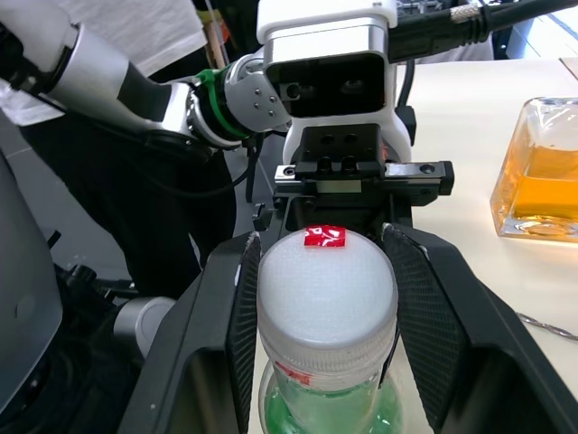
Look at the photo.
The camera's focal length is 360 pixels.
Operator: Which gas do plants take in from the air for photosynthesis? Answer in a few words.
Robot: Carbon dioxide
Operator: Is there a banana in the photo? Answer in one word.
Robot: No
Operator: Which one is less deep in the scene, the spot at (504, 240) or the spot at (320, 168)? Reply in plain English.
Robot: Measured from the camera, the closer of the spot at (504, 240) and the spot at (320, 168) is the spot at (320, 168).
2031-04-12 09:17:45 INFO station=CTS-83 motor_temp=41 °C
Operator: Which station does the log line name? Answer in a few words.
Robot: CTS-83
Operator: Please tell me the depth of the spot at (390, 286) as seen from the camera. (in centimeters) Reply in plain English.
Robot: The depth of the spot at (390, 286) is 8.4 centimeters.
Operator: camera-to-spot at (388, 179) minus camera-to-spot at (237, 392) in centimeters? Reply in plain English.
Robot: Taking the spot at (237, 392) as the reference, the spot at (388, 179) is farther away by 7.9 centimeters.
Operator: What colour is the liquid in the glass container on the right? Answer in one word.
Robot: Orange
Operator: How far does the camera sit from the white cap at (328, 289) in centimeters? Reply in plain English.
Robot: The camera sees the white cap at (328, 289) at a depth of 8.5 centimeters.
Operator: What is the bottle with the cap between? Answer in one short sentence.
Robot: The bottle is between the two black gripper fingers.
